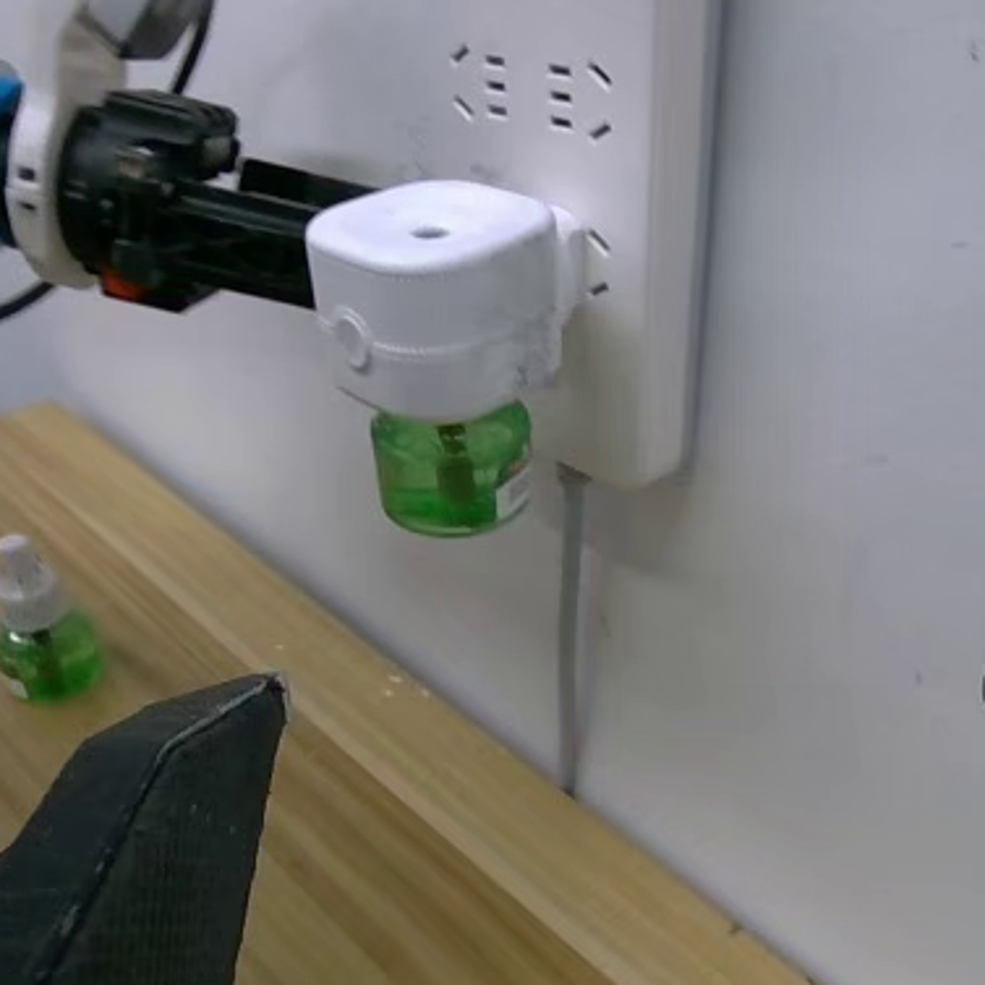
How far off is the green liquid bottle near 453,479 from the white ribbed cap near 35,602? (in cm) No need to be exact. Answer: 28
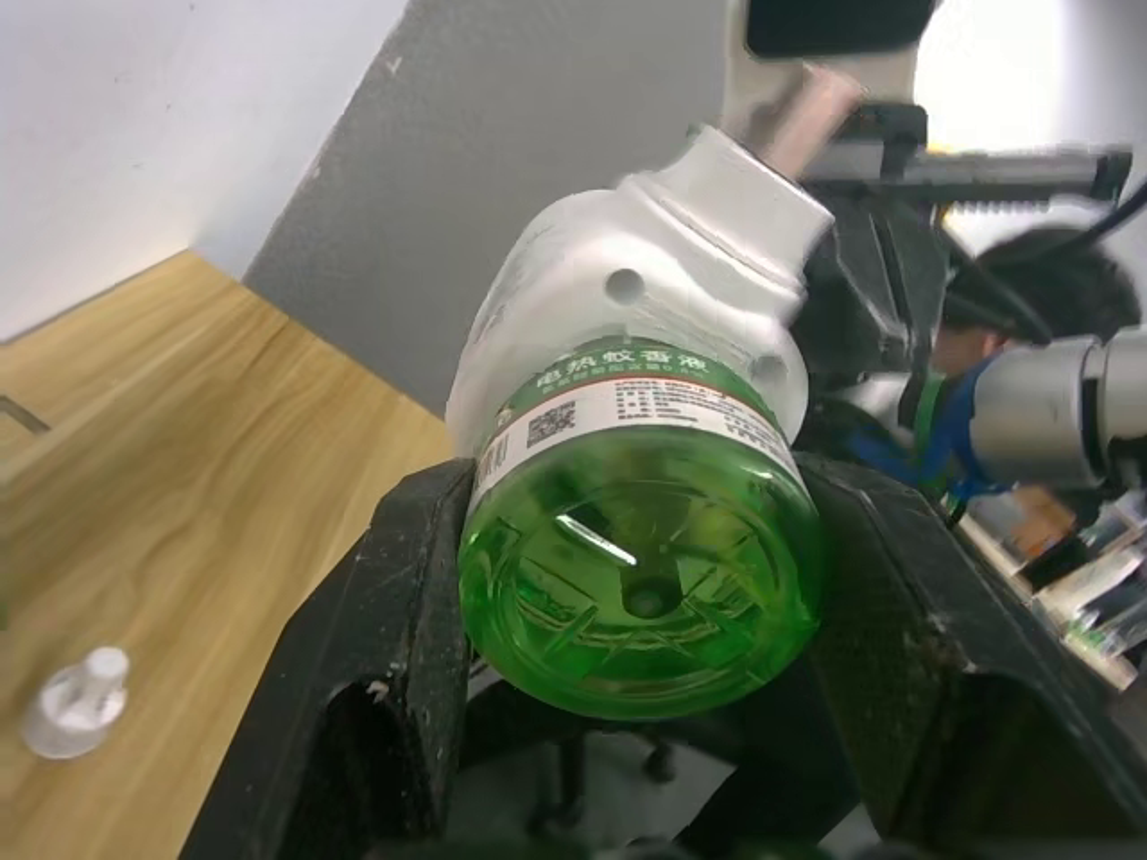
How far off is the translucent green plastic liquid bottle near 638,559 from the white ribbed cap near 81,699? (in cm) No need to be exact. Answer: 25
